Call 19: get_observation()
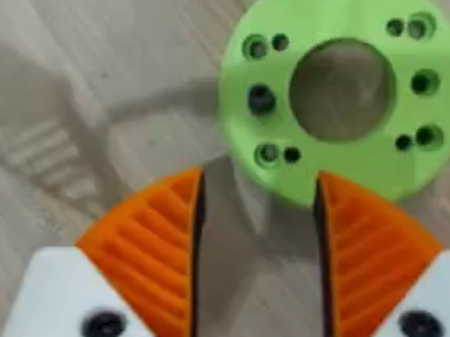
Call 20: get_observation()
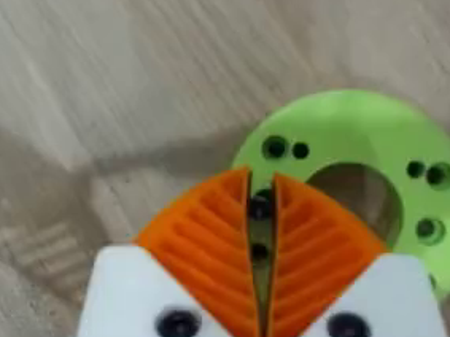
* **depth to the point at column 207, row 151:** 0.220 m
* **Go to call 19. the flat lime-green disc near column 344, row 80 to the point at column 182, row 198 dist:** 0.093 m
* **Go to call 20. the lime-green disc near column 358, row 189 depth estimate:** 0.223 m
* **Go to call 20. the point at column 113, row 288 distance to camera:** 0.129 m
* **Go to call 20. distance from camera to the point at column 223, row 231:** 0.153 m
